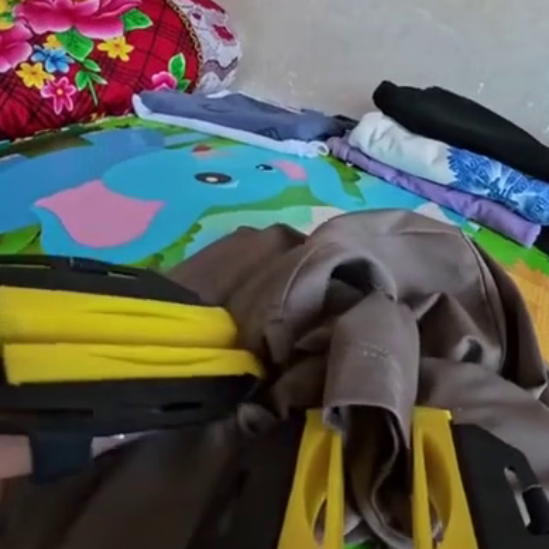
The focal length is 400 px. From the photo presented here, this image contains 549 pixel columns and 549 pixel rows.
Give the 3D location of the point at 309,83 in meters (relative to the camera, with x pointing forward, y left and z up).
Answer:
(1.318, -0.086, 0.643)

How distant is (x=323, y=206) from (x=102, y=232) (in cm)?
34.1

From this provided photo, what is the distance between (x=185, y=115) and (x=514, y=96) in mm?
886

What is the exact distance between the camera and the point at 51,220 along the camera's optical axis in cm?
52.3

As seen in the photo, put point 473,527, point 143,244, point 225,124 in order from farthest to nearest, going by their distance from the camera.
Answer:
point 225,124 > point 143,244 > point 473,527

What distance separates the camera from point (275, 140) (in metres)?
0.901

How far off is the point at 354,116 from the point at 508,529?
4.505 ft

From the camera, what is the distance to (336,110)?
131.2 centimetres

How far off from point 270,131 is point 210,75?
496mm

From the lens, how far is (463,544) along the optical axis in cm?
5.6

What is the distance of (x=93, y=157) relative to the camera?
74.2 centimetres

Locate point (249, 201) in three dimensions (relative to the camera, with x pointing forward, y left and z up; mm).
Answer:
(630, 40, 113)

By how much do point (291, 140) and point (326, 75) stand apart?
0.534m

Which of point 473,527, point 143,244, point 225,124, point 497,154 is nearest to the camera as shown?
point 473,527

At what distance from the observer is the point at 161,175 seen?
689 millimetres

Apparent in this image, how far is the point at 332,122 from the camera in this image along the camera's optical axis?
1.009 meters

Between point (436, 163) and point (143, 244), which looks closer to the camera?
point (143, 244)

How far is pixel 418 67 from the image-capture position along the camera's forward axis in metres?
1.128

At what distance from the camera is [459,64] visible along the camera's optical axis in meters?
1.065

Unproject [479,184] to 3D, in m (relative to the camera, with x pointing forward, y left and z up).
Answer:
(0.735, -0.387, 0.202)

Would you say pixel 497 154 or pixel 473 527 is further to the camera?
pixel 497 154

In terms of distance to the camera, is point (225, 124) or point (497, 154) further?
point (225, 124)

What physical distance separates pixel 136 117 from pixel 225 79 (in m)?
0.430
